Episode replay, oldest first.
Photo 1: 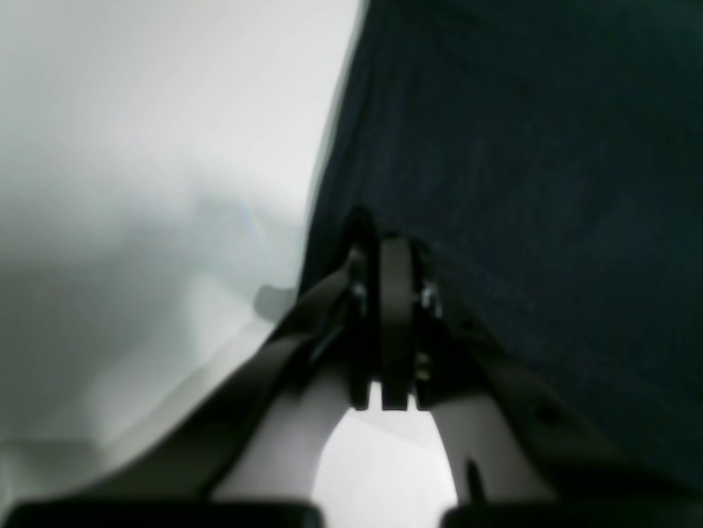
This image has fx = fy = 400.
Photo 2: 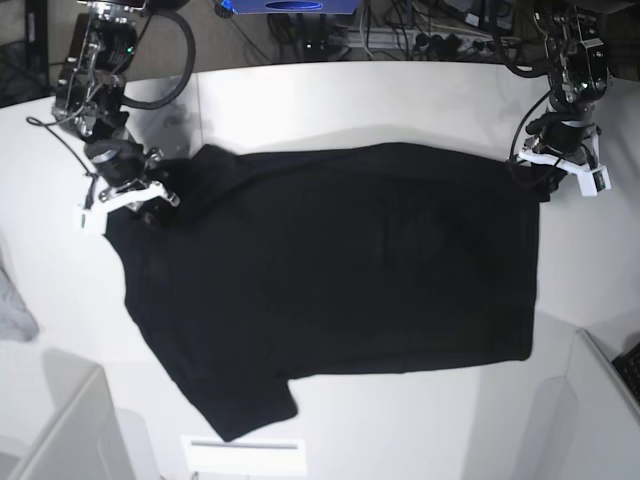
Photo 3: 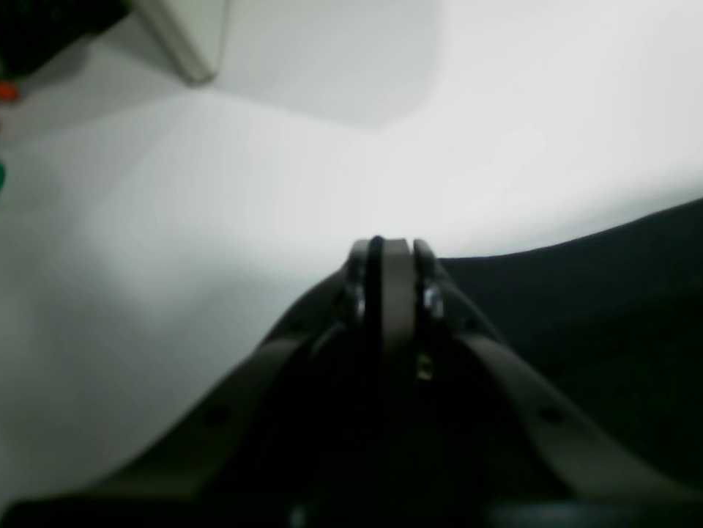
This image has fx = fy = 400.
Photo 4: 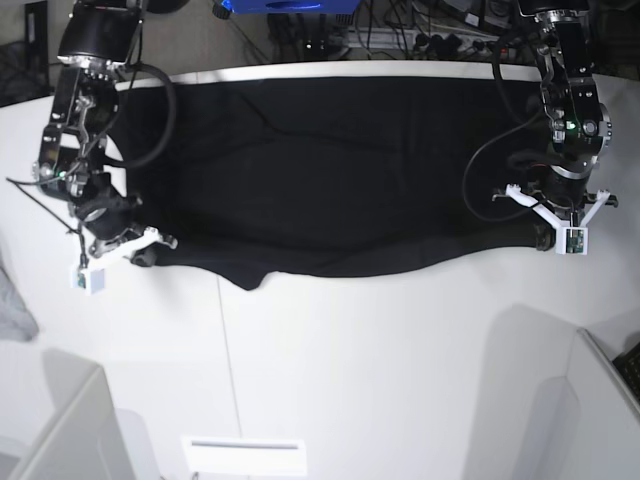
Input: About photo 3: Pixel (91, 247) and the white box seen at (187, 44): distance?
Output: 15.6 cm.
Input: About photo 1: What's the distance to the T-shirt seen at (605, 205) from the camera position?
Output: 23.0 cm.
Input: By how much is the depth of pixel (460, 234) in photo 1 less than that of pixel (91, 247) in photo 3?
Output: 7.8 cm.
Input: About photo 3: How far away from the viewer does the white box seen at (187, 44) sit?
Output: 28.6 cm.
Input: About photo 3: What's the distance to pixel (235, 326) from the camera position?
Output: 24.3 cm.
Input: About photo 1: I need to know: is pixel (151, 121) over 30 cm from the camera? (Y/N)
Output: N.
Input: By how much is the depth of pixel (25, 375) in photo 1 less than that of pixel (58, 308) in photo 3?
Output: 12.3 cm.
